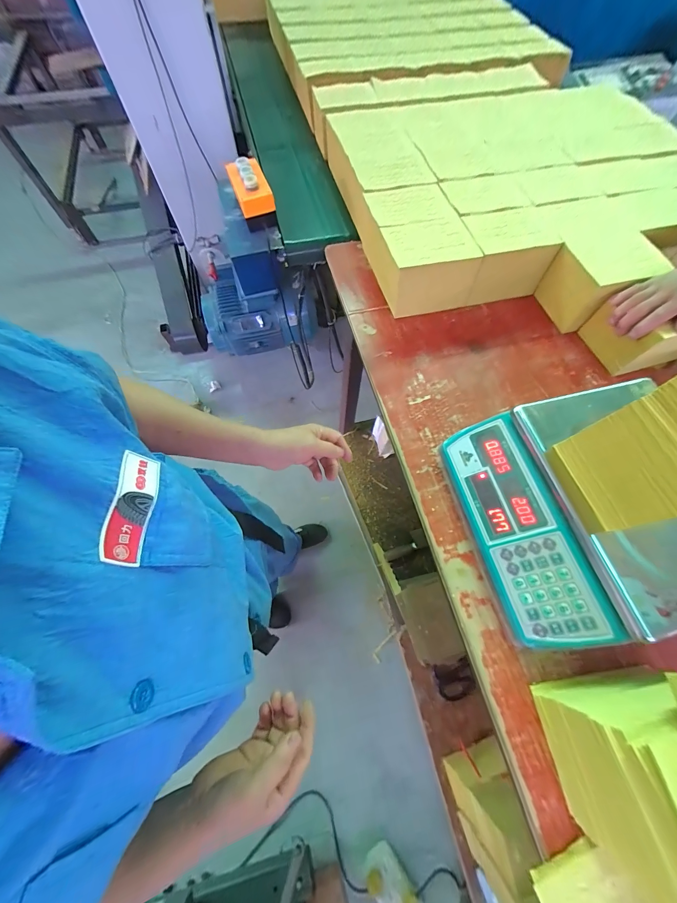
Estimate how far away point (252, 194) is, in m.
0.645
